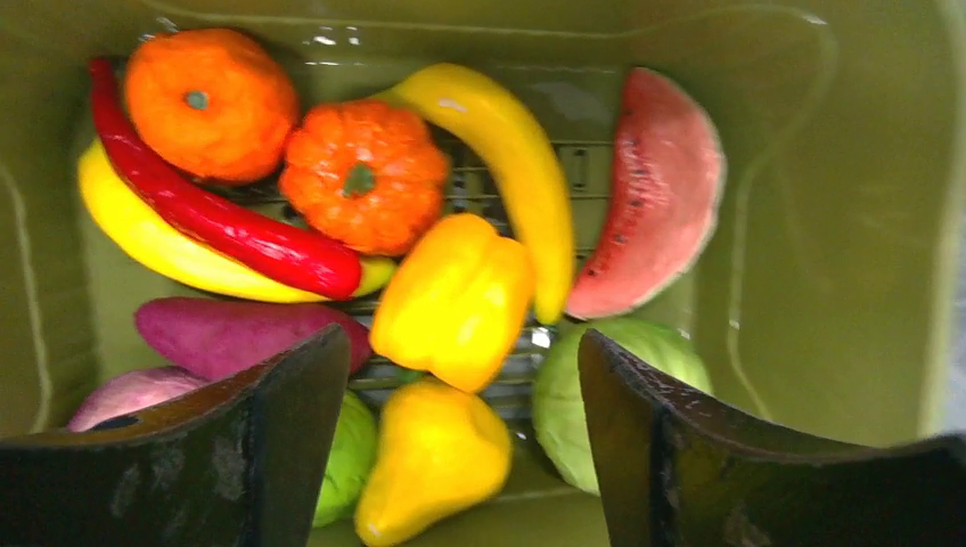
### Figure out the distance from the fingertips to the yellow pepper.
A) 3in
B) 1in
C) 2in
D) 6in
A

